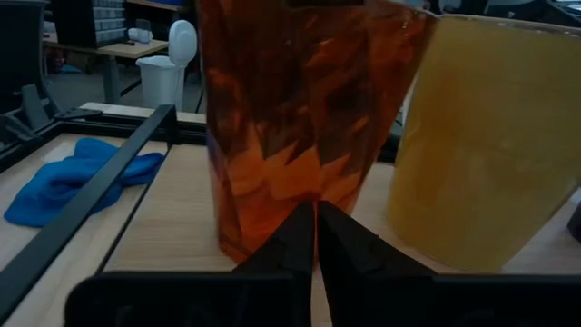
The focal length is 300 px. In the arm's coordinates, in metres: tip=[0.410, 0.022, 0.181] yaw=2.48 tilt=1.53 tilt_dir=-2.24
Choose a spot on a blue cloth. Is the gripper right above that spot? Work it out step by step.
Blue cloth: pixel (59, 180)
Where the gripper would land: (319, 217)
Offset right in the picture: about -0.282 m
Offset up in the picture: about 0.232 m
Picture right, in the arm's axes = (cos(yaw), sin(yaw)) = (cos(2.48), sin(2.48)) = (-0.789, 0.614)
Picture up, in the arm's axes = (-sin(yaw), cos(yaw)) = (-0.614, -0.789)
Move = offset right * picture right + offset up * picture up = -0.282 * (-0.789, 0.614) + 0.232 * (-0.614, -0.789) = (0.080, -0.356) m
Target = tip + move = (0.410, 0.022) + (0.080, -0.356) = (0.490, -0.334) m
Length of the move = sqrt(0.080^2 + (-0.356)^2) = 0.365 m
Lined up (within 0.02 m)? 0.365 >= 0.02, so no
